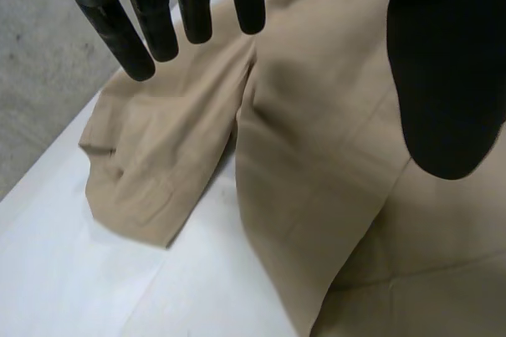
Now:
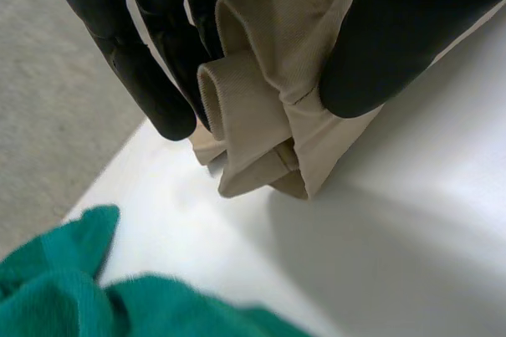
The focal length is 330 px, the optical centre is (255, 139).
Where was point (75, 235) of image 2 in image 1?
out of view
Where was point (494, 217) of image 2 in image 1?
[168, 321]
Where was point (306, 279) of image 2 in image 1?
out of view
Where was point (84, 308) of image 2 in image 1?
out of view
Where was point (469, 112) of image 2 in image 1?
[188, 224]
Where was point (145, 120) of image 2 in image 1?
[5, 200]
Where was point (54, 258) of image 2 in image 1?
out of view
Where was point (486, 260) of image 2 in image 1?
out of view
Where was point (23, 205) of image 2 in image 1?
out of view
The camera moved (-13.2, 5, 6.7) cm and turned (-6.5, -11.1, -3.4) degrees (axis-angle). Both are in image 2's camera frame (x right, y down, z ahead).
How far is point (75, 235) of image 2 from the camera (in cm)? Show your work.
Match in image 1: out of view, so can't triangulate
Depth ≈ 39.1 cm
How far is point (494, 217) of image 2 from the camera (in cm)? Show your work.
Match in image 1: (168, 321)
Lens distortion: small
With the camera's turn undone = (168, 321) rotated by (6.5, 11.1, 3.4) degrees = (228, 267)
Parallax in x = 228 - 494 = -266 px
Pixels from centre = 228 - 255 = -27 px
Depth = (focal length * move right - pixels from centre * move ahead) / parallax = (330 * (-13.2) - (-27) * 6.7) / (-266) = (-4356 - (-180.9)) / (-266) = -4175.1 / (-266) = 15.7 cm
